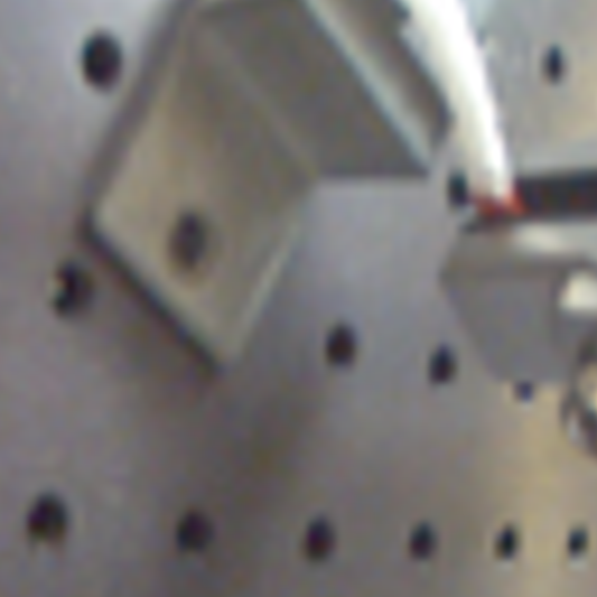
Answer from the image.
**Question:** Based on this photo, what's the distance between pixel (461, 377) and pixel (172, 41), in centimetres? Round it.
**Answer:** ~8 centimetres

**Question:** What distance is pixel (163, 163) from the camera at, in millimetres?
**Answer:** Roughly 138 millimetres.

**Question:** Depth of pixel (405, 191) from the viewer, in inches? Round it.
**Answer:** It's about 7 inches away.

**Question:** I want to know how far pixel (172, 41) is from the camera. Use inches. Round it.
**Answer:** It's roughly 5 inches from the lens.

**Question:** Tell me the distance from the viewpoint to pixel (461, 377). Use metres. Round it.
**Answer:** Around 0.18 metres.

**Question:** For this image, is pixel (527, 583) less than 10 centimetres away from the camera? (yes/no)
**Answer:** No

